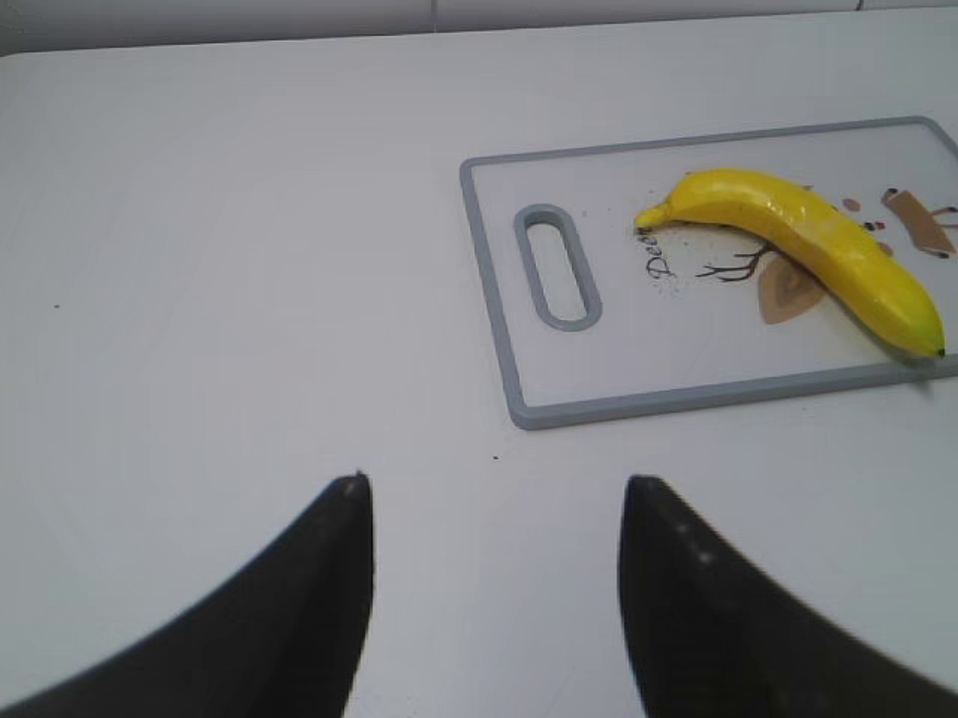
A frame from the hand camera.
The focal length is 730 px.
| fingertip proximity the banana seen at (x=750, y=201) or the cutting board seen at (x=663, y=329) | The cutting board |
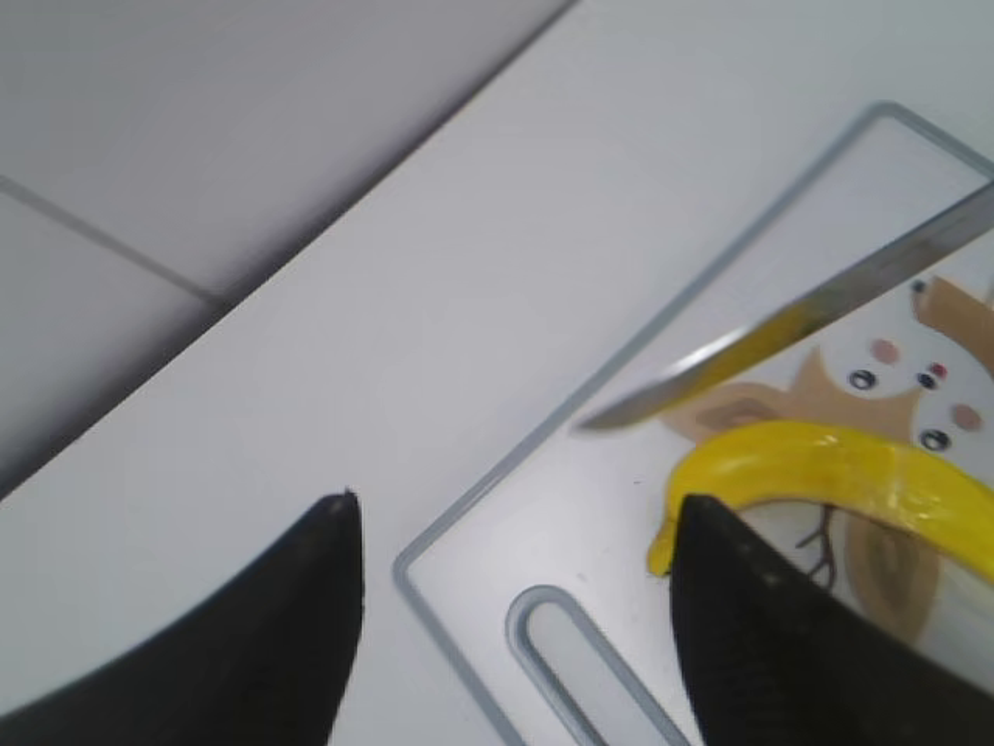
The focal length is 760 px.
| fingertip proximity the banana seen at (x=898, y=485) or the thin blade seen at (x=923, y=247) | The banana |
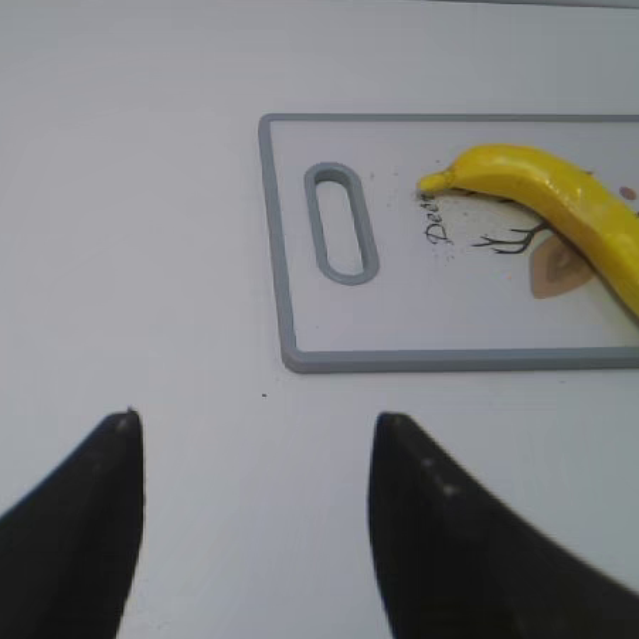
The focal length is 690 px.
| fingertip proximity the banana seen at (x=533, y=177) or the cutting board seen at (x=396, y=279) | The cutting board |
